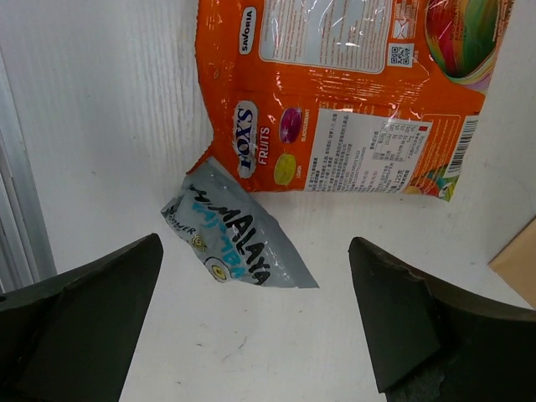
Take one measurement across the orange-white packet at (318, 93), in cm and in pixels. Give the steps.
Actual size ≈ 14.7 cm
Opposite edges: (200, 88), (483, 101)
Size in pixels = √((483 - 200)² + (101 - 88)²) = 283 px
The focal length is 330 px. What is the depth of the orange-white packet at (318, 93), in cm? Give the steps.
Depth = focal length · actual size / size in pixels = 330 · 14.7 / 283 = 17.1 cm
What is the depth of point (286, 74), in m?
0.16
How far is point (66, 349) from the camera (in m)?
0.08
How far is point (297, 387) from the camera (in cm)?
29.7
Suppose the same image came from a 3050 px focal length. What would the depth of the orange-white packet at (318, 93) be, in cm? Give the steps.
Depth = focal length · actual size / size in pixels = 3050 · 14.7 / 283 = 158.4 cm
